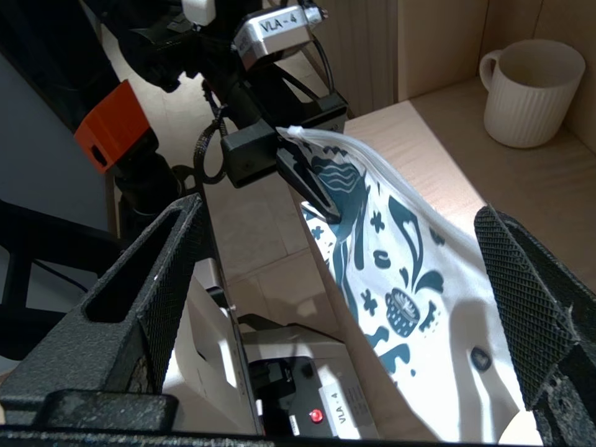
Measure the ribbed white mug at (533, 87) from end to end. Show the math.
Real size: about 12.5 cm
Opposite edges: (529, 39), (539, 144)
Apparent size = sqrt((539 - 529)^2 + (144 - 39)^2) = 105 px
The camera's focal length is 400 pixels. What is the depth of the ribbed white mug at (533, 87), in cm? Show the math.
Distance = focal length * real size / apparent size = 400 * 12.5 / 105 = 47.6 cm
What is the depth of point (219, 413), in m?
0.369
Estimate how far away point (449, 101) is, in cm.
57.3
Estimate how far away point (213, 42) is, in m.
0.339
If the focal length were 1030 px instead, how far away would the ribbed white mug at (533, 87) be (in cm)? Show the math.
Distance = focal length * real size / apparent size = 1030 * 12.5 / 105 = 122.6 cm
